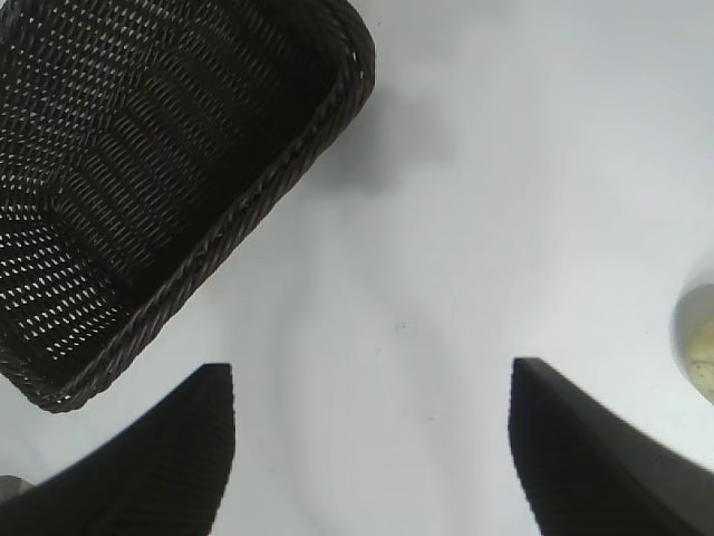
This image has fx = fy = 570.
Which one's further back, the spot at x=218, y=57 or the spot at x=656, y=304?
1. the spot at x=218, y=57
2. the spot at x=656, y=304

1.

the depth at the spot at x=293, y=415?
1. 1.26 metres
2. 0.69 metres
3. 2.30 metres
4. 0.38 metres

4.

At what distance from the camera does the spot at x=481, y=242 appear?
1. 1.36 metres
2. 2.70 metres
3. 0.69 metres
4. 0.35 metres

4.

the spot at x=183, y=106 further than 0.9 metres from cam
1. No
2. Yes

1.

What's the depth to the spot at x=59, y=60?
1. 0.34 metres
2. 0.22 metres
3. 0.14 metres
4. 0.54 metres

1.

i need the depth for the spot at x=424, y=466
1. 0.67 metres
2. 0.19 metres
3. 0.36 metres

3.

